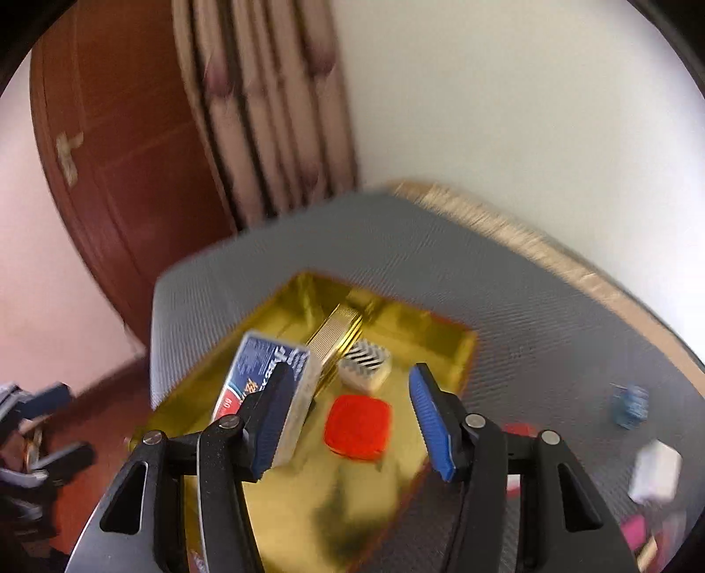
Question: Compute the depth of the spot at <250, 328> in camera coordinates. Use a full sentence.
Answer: The spot at <250, 328> has a depth from the camera of 22.2cm.

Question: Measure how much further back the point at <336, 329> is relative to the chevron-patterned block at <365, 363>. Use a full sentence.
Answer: The offset in depth of the point at <336, 329> relative to the chevron-patterned block at <365, 363> is 4.0cm.

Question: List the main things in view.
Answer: A gold tray holding a blue and white box, a red object, a striped block and a ribbed gold item sits on a grey surface with a few small objects, near a gripper, a curtain, a white wall and a brown door.

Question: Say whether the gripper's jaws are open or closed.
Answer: Open.

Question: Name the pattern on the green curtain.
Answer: The curtain is pinkish-beige with dark vertical stripes.

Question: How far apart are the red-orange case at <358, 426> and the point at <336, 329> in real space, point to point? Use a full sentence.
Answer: Measured in 3D, the distance from the red-orange case at <358, 426> to the point at <336, 329> is 9.2cm.

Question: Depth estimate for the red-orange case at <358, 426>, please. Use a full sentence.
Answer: The camera sees the red-orange case at <358, 426> at a depth of 17.7cm.

